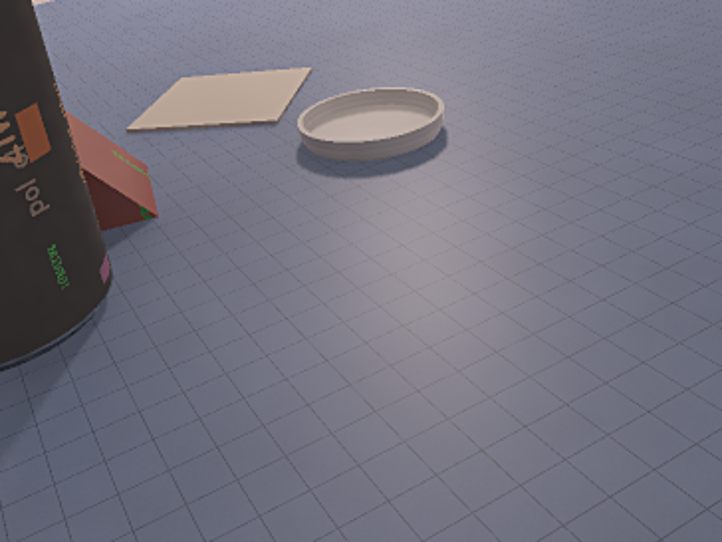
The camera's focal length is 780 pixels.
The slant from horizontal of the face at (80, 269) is 90 deg.
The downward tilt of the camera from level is 32 deg.
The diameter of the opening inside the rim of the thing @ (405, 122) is 60 millimetres.
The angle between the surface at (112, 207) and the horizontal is 90 deg.
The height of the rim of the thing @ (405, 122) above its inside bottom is 7 millimetres.
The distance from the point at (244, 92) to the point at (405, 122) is 109 millimetres.
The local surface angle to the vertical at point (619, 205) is 90 deg.
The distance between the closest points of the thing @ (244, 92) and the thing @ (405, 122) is 20 millimetres.
